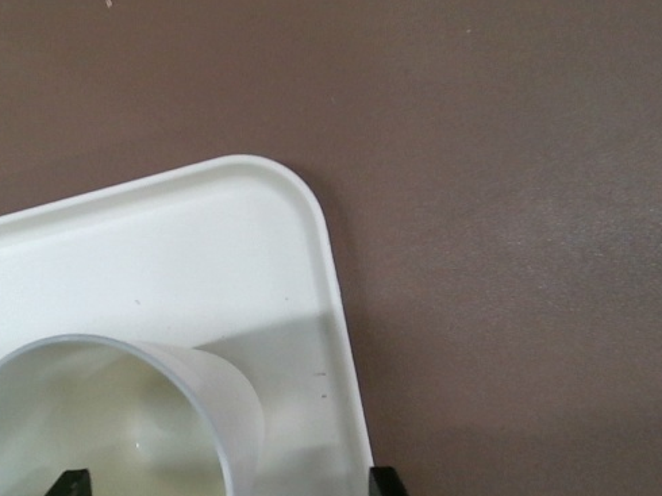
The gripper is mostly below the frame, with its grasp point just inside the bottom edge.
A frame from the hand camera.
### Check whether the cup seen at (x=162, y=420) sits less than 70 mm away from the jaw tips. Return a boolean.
True

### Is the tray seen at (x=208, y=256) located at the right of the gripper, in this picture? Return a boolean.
False

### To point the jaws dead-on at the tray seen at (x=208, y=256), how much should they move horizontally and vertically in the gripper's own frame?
You'd move 1.0 cm to the left and 6.8 cm up.

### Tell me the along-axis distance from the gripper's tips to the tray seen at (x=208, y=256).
Estimated 4.9 cm.

